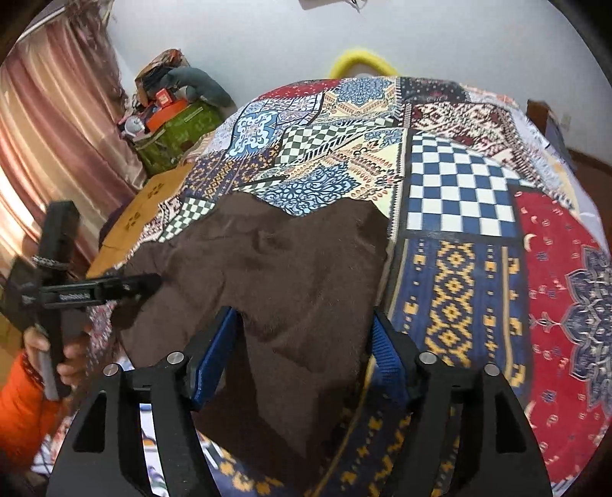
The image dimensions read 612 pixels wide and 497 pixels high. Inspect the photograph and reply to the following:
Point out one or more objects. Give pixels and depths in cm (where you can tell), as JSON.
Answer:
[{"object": "yellow ring", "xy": [363, 61]}, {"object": "pink curtain", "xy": [57, 153]}, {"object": "wooden board", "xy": [152, 207], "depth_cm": 59.9}]

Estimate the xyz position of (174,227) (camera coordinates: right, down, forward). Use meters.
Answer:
(-0.249, -0.052, 0.422)

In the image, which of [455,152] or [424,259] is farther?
[455,152]

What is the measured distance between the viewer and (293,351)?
4.34 inches

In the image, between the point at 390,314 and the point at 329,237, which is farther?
the point at 329,237

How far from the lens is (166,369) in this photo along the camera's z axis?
0.064m

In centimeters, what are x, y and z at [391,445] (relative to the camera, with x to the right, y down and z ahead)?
(4.4, 9.3, 7.9)

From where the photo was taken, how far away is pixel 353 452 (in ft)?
0.273

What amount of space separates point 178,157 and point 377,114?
1.347 metres

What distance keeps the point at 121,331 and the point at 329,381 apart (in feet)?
0.672

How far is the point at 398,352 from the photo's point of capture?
0.077 metres

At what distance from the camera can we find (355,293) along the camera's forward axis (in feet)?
0.389

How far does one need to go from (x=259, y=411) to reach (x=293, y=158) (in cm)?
36.2

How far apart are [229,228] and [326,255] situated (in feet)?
0.353

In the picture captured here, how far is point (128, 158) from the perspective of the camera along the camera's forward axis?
1.326 meters

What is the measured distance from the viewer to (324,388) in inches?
3.84

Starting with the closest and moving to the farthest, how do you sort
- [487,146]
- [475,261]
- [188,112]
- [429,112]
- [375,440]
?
[375,440], [475,261], [487,146], [429,112], [188,112]

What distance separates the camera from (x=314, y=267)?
13.8 centimetres
